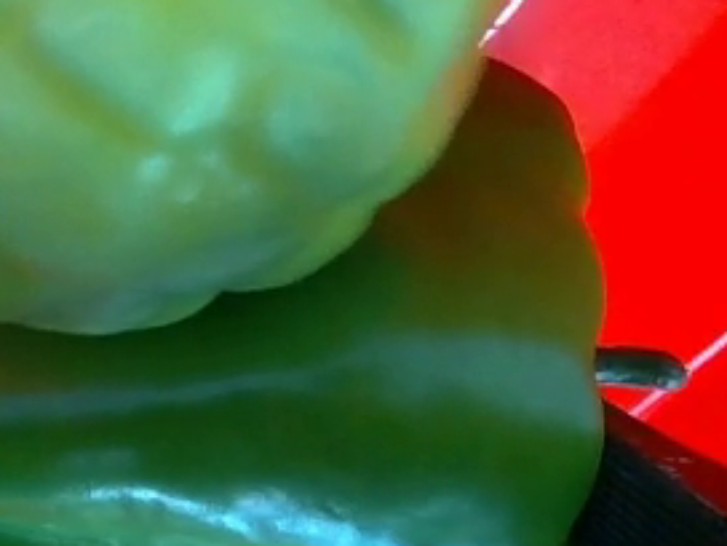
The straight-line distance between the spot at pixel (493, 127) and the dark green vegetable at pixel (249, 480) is 4.7 cm.
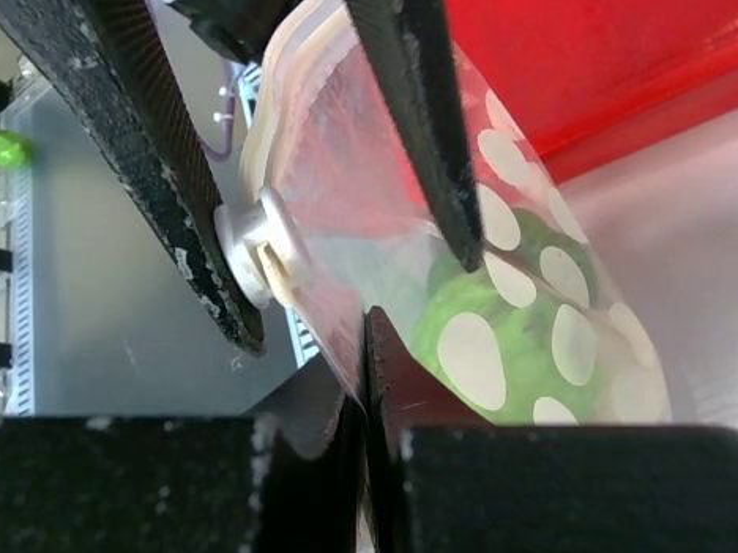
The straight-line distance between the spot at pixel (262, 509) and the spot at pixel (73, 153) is 78.3 cm.
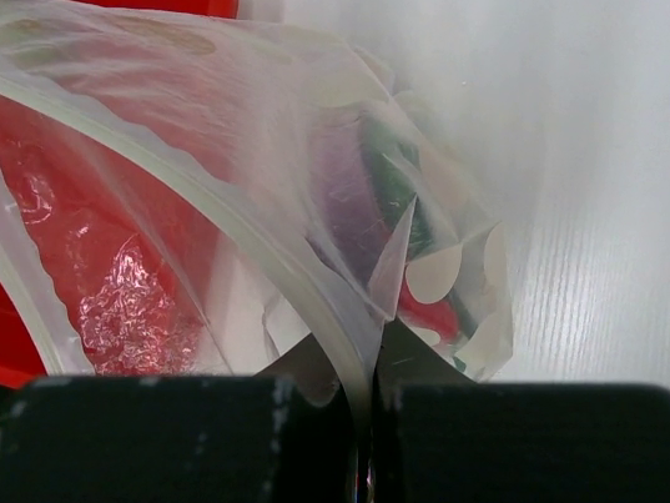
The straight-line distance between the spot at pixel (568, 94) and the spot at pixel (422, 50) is 10.8 cm.
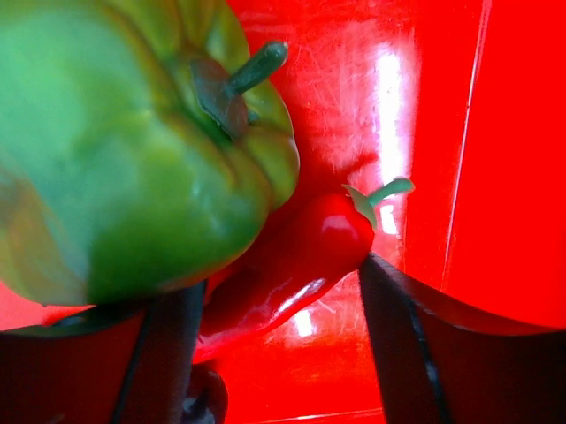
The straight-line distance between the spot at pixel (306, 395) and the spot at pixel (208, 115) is 17.3 cm.
